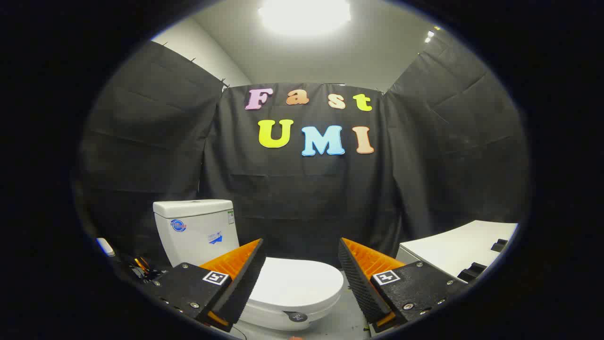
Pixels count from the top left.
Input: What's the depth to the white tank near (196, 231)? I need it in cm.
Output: 38.6 centimeters
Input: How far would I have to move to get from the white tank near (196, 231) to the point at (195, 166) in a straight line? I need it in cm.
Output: 114.3 centimeters
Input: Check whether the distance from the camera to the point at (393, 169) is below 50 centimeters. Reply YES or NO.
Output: NO
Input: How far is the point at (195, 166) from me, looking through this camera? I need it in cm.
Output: 122.3 centimeters
